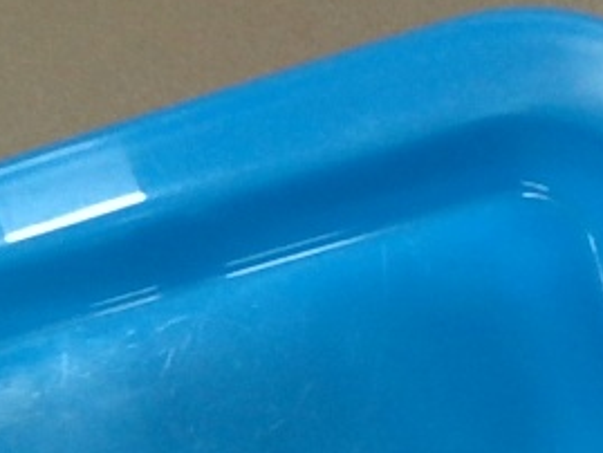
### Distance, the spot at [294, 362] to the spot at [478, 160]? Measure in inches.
1.9 in

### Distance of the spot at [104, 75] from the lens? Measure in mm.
162 mm

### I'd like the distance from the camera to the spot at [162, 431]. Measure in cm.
15.8 cm

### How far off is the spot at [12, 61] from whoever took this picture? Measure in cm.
16.6 cm

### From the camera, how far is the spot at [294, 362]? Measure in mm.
152 mm

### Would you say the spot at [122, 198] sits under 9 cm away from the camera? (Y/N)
N

